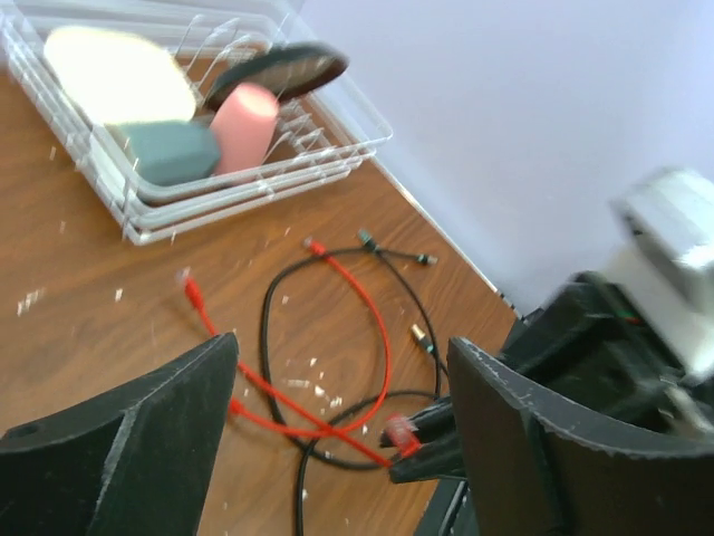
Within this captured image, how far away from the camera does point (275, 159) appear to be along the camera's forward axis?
644mm

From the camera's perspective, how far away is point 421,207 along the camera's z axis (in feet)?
2.791

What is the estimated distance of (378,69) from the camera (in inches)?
31.41

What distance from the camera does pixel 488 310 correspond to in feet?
2.498

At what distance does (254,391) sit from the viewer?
452mm

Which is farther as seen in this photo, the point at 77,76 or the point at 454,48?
the point at 454,48

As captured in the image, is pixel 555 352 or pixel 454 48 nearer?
pixel 555 352

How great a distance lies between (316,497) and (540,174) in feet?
1.979

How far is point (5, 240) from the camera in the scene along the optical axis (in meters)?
0.396

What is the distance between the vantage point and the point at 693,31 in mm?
560

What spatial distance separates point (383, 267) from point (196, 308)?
0.970ft

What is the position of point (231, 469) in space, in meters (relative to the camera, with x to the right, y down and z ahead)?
(-0.123, 0.183, 0.400)

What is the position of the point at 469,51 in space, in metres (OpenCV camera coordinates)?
(0.171, -0.358, 0.706)

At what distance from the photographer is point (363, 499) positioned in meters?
0.454

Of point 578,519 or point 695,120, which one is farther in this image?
point 695,120

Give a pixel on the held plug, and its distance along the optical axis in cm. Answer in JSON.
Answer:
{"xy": [402, 429], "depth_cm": 21.2}

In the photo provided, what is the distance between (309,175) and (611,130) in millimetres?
464

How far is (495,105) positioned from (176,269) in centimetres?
56.3
